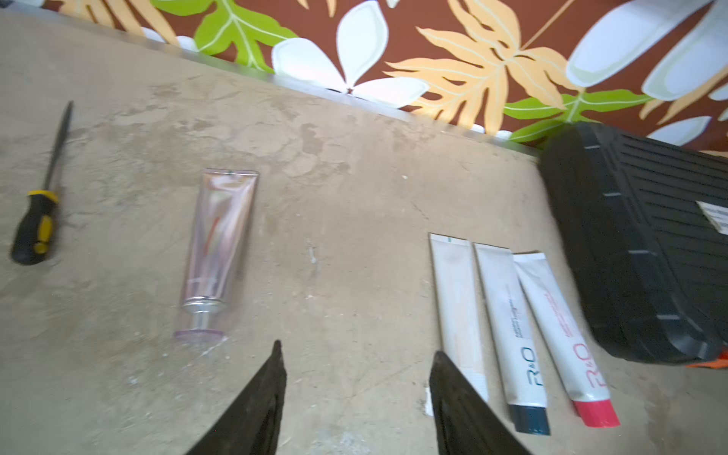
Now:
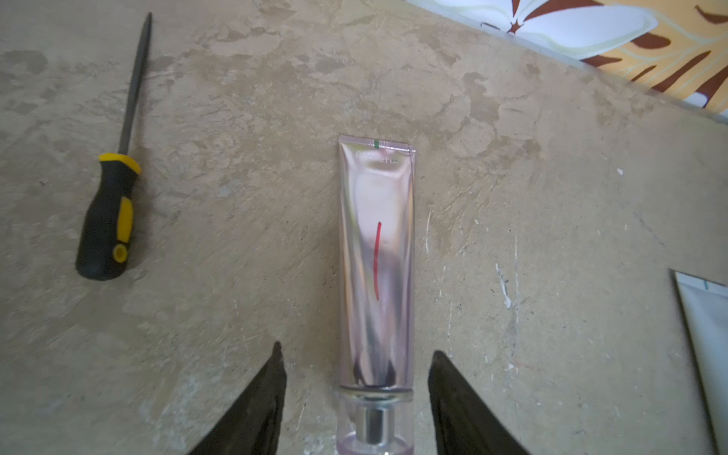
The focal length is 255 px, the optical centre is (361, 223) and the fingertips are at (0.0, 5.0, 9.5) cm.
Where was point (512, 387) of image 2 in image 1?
[309, 308]
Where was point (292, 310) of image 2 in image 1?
[161, 275]
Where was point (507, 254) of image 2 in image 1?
[317, 232]
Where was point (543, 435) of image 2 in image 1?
[327, 333]
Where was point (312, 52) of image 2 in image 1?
[191, 118]
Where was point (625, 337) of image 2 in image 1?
[392, 274]
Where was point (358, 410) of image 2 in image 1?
[188, 313]
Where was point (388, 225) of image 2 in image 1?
[226, 218]
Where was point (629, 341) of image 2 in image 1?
[394, 276]
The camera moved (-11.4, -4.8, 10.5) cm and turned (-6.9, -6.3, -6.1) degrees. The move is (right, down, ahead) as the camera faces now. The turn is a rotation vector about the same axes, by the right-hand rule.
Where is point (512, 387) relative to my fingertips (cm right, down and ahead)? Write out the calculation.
Match in image 1: (309, 308)
Lens distortion: small
With the camera's turn undone = (309, 308) rotated by (6.9, 6.3, 6.1) degrees = (332, 270)
Disparity in x = 332 - 512 = -180 px
Pixels from centre = 332 - 361 = -29 px
Depth = (focal length · move right - pixels from centre · move ahead) / disparity = (255 · (-11.4) - (-29) · 10.5) / (-180) = (-2907 - (-304.5)) / (-180) = -2602.5 / (-180) = 14.5 cm
Right of the camera ≈ 8.6 cm
Down from the camera ≈ 8.7 cm
From the fingertips = (right, down, depth) - fingertips = (8.6, 8.7, 14.5) - (0.0, 5.0, 9.5) = (8.6, 3.7, 5.0) cm
Between the fingers? no
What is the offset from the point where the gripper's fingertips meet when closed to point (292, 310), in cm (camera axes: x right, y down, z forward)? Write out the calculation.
Match in image 1: (161, 275)
Lens distortion: small
With the camera's turn undone = (161, 275) rotated by (6.9, 6.3, 6.1) degrees = (202, 223)
Disparity in x = 202 - 292 = -90 px
Pixels from centre = 202 - 361 = -159 px
Depth = (focal length · move right - pixels from centre · move ahead) / disparity = (255 · (-11.4) - (-159) · 10.5) / (-90) = (-2907 - (-1669.5)) / (-90) = -1237.5 / (-90) = 13.8 cm
Right of the camera ≈ -3.8 cm
Down from the camera ≈ 4.4 cm
From the fingertips = (right, down, depth) - fingertips = (-3.8, 4.4, 13.8) - (0.0, 5.0, 9.5) = (-3.8, -0.6, 4.3) cm
Between the fingers? no
